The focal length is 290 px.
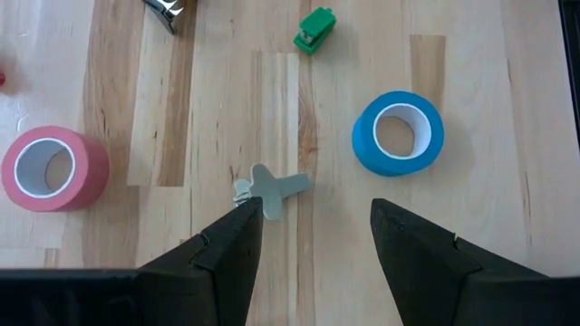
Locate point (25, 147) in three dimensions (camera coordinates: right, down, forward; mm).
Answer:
(-189, -14, 206)

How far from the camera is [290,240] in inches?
8.81

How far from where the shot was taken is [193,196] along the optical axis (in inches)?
8.96

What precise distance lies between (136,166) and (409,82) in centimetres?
23.2

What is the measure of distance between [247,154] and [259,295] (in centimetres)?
10.8

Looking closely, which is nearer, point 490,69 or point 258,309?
point 258,309

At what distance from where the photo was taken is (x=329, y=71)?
0.803 ft

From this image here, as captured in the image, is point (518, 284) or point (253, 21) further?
point (253, 21)

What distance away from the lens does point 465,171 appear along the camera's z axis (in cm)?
23.4

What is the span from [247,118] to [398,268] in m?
0.18

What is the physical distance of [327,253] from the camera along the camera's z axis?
0.732 feet

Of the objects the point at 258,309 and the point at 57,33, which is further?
the point at 57,33

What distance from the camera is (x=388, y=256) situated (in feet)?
0.30

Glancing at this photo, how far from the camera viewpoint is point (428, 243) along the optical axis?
71mm

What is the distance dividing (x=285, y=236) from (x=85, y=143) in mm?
162

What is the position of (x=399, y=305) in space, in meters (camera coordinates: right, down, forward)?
(0.032, 0.041, 0.086)

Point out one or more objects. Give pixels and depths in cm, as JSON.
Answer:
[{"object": "pink tape roll", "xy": [53, 169], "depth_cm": 22.9}, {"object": "green stapler", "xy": [315, 28], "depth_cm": 22.8}, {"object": "light blue tape roll", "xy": [398, 133], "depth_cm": 23.7}]

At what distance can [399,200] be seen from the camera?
230 millimetres
